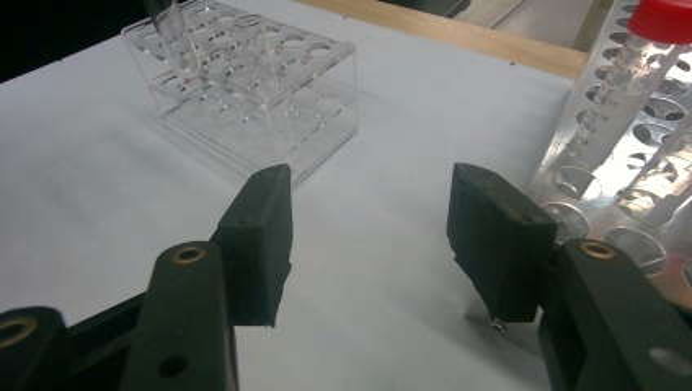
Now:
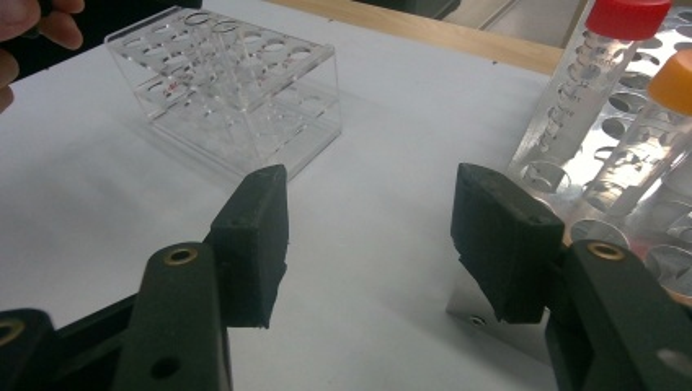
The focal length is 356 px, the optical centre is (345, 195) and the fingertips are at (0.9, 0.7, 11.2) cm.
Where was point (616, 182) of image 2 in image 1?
[650, 191]
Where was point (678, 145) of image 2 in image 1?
out of view
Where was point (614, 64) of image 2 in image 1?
[653, 69]
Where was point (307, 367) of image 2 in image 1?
[318, 369]
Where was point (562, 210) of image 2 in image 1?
[594, 218]
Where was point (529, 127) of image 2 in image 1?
[557, 131]
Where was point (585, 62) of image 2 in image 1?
[623, 66]
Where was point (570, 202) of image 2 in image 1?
[603, 210]
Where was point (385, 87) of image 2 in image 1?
[402, 86]
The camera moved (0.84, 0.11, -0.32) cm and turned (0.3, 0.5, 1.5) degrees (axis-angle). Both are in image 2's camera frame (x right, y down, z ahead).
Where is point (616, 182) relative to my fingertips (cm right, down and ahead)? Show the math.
In image 1: (650, 191)
Lens distortion: small
Corrected for the turn = (650, 191) rotated by (-0.3, -0.5, -1.5) degrees = (644, 185)
Shift in x = 644 - 616 = 28 px
Pixels from centre = 644 - 345 = 299 px
Depth = (focal length × move right - pixels from centre × move ahead) / shift = (356 × 0.84 - 299 × (-0.32)) / 28 = (299.04 - (-95.68)) / 28 = 394.72 / 28 = 14.1 cm
Right of the camera ≈ 10.9 cm
Down from the camera ≈ -0.5 cm
Offset = (right, down, depth) - fingertips = (10.9, -0.5, 14.1) - (0.9, 0.7, 11.2) = (10.0, -1.2, 2.9) cm
Is that point where the fingertips would close? no
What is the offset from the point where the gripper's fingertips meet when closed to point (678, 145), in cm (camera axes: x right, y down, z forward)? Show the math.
In image 1: out of view, so can't triangulate
Estimated depth ≈ 11.0 cm
Right of the camera = (x - centre x) × depth / focal length = (678 - 345) × 11.0 / 356 = 10.3 cm
Down from the camera = (y - centre y) × depth / focal length = (145 - 195) × 11.0 / 356 = -1.5 cm
Offset = (right, down, depth) - fingertips = (10.3, -1.5, 11.0) - (0.9, 0.7, 11.2) = (9.4, -2.2, -0.2) cm
Is that point where the fingertips would close? no
